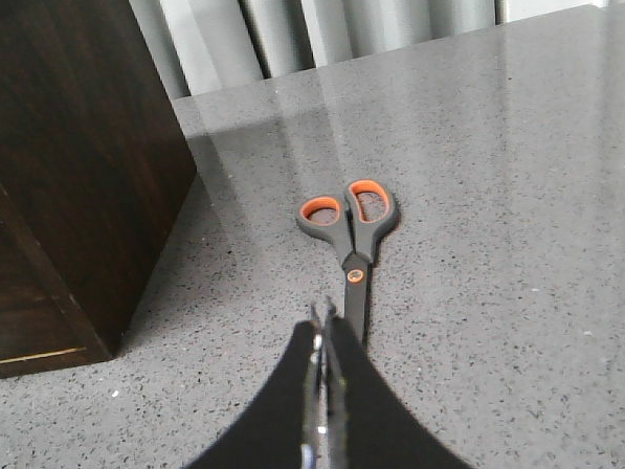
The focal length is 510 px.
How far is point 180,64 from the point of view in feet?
2.356

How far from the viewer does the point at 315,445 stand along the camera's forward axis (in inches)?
2.94

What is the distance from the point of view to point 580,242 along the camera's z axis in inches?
12.51

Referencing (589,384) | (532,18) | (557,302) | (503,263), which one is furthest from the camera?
(532,18)

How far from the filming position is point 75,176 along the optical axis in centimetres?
31.2

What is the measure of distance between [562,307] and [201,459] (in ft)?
0.858

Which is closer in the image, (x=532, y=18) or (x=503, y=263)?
(x=503, y=263)

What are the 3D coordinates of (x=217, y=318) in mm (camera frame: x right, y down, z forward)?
(-62, 55, 339)

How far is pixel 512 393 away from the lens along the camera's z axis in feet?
0.808

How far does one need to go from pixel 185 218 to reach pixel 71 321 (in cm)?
16.7

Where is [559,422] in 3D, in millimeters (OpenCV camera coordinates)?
(109, 83, 229)

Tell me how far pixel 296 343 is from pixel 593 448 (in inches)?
7.17

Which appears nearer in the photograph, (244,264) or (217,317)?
(217,317)

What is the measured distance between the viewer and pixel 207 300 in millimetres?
356

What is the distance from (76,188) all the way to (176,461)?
0.541 ft

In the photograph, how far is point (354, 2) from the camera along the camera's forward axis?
0.680 meters

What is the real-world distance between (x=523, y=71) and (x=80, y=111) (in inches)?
17.59

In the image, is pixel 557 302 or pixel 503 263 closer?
pixel 557 302

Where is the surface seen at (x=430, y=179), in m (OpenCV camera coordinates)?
(0.097, -0.045, 0.417)

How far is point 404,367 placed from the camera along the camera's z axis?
272mm

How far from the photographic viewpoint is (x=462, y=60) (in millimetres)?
619

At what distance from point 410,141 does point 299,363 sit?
0.414 meters

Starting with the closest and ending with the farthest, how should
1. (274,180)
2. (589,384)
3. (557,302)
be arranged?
(589,384)
(557,302)
(274,180)
